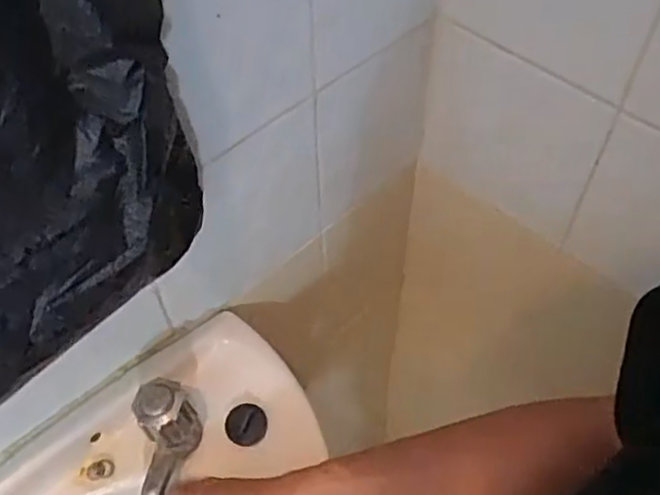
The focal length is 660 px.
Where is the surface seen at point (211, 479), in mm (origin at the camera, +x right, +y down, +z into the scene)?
(-106, 207, 591)

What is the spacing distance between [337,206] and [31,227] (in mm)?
428

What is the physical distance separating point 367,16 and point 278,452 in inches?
15.92

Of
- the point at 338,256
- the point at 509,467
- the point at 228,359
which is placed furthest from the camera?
the point at 338,256

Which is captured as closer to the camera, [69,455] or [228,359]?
[69,455]

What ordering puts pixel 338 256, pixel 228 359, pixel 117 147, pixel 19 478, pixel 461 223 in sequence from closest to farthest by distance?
pixel 117 147
pixel 19 478
pixel 228 359
pixel 338 256
pixel 461 223

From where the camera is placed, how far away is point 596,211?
64.4 centimetres

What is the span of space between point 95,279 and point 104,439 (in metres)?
0.266

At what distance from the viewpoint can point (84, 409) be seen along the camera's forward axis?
0.602 meters

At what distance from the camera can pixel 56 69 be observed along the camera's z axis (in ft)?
1.095

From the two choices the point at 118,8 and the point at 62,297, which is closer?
the point at 118,8

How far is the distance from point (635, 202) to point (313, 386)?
560mm

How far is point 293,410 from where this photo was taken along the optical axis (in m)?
0.627

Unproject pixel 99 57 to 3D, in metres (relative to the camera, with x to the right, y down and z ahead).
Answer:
(-0.119, -0.099, 0.339)

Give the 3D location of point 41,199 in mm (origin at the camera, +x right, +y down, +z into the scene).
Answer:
(-161, -27, 365)

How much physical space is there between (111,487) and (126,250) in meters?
0.302

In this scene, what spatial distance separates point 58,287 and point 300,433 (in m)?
0.306

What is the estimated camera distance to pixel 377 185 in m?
0.793

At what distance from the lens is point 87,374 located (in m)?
0.602

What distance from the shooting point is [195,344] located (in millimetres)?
649

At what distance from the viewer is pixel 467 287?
3.297ft

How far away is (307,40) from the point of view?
1.799 feet

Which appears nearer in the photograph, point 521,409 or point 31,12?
point 31,12
